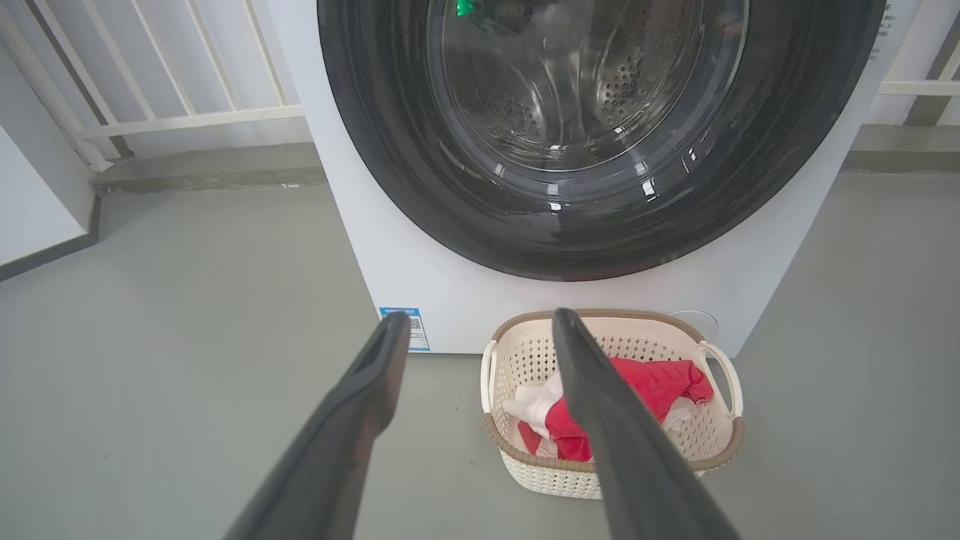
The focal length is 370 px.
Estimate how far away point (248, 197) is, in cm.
141.2
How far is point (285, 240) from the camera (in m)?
1.127
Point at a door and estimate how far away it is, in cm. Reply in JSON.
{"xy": [525, 241], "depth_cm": 46.2}
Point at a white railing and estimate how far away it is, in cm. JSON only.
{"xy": [187, 120], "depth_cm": 131.9}
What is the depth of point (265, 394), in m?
0.687
